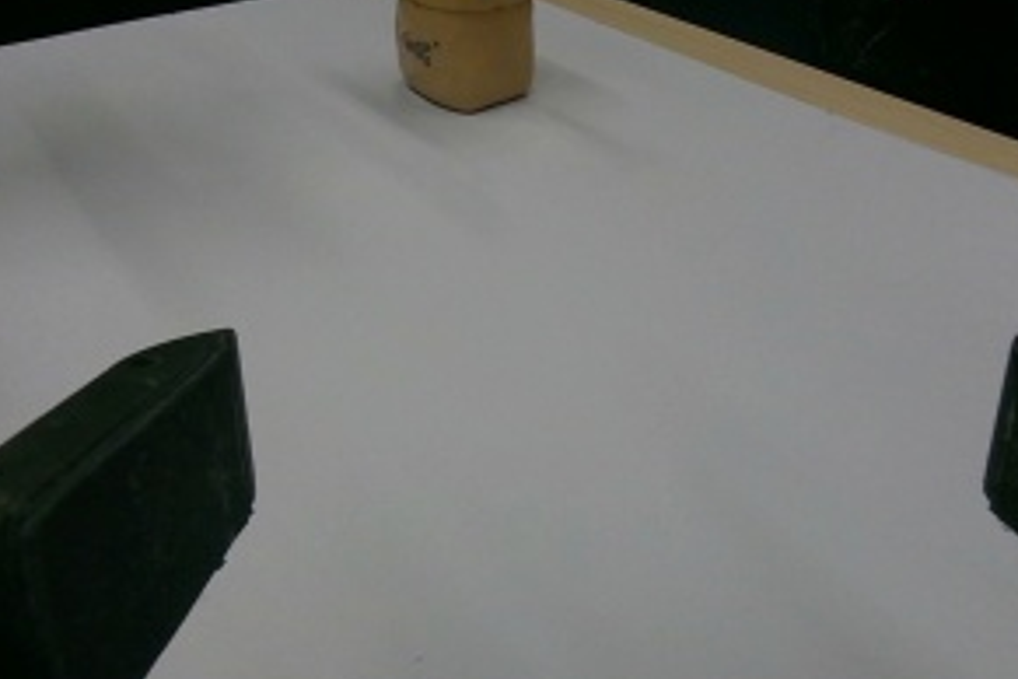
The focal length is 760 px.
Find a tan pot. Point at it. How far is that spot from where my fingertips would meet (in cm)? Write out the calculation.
Where the fingertips would meet: pixel (611, 355), depth ≈ 11.2 cm
Tan pot: pixel (467, 26), depth ≈ 40.1 cm
Ahead = object depth - fingertip depth = 40.1 - 11.2 = 28.9 cm
Right of the fingertips ≈ -5.3 cm
Down from the fingertips ≈ -15.7 cm
Distance = √(ahead² + right² + down²) = √(28.9² + (-5.3)² + (-15.7)²) = 33.3 cm
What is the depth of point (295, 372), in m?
0.263
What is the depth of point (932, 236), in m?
0.336
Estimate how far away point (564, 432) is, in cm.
24.4
